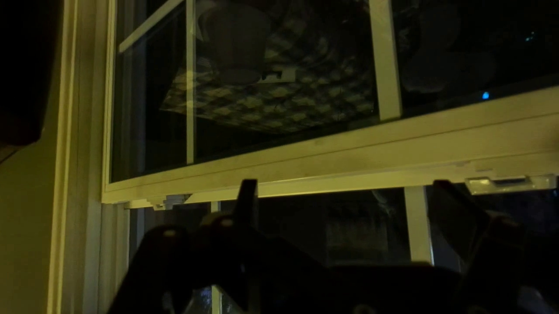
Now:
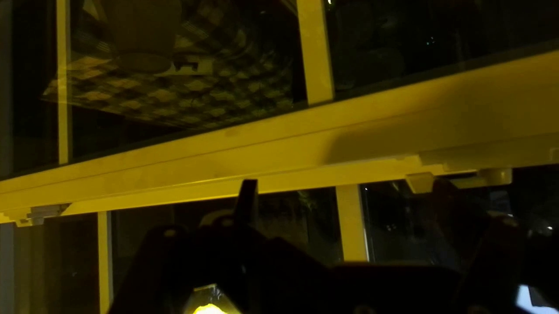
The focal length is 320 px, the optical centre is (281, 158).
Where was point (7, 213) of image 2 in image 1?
[149, 199]
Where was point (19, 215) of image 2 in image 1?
[157, 201]
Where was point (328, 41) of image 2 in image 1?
[398, 69]
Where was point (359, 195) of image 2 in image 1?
[424, 196]
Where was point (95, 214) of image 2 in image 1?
[209, 203]
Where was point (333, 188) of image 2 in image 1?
[402, 189]
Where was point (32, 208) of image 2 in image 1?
[167, 196]
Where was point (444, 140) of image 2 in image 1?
[490, 151]
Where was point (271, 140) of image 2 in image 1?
[350, 148]
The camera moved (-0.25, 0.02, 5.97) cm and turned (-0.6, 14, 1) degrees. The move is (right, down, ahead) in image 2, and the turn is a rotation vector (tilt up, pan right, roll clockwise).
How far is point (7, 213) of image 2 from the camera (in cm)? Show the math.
Match in image 1: (149, 199)
Lens distortion: small
Without the rotation = (149, 199) rotated by (0.6, -14, -1) degrees = (46, 205)
Disparity in x = 46 - 7 = 39 px
Pixels from centre = 46 - 281 = -235 px
Depth = (focal length × move right - pixels from centre × move ahead) / disparity = (320 × (-0.25) - (-235) × 5.97) / 39 = (-80 - (-1402.95)) / 39 = 1322.95 / 39 = 33.9 cm
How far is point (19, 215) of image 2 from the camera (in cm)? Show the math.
Match in image 1: (157, 201)
Lens distortion: small
Without the rotation = (157, 201) rotated by (0.6, -14, -1) degrees = (57, 207)
Disparity in x = 57 - 19 = 38 px
Pixels from centre = 57 - 281 = -224 px
Depth = (focal length × move right - pixels from centre × move ahead) / disparity = (320 × (-0.25) - (-224) × 5.97) / 38 = (-80 - (-1337.28)) / 38 = 1257.28 / 38 = 33.1 cm
